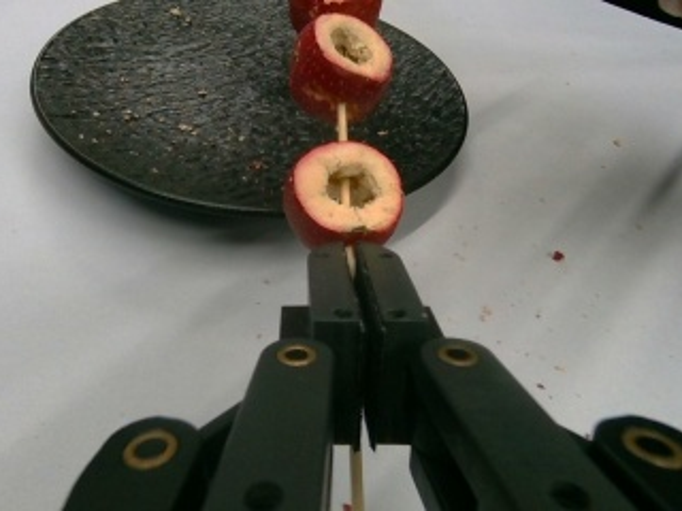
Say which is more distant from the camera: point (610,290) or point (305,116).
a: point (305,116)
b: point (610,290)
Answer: a: point (305,116)
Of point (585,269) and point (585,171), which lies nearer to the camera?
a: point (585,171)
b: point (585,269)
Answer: b: point (585,269)
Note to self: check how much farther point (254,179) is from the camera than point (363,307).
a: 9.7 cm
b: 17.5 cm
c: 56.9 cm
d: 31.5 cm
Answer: a: 9.7 cm
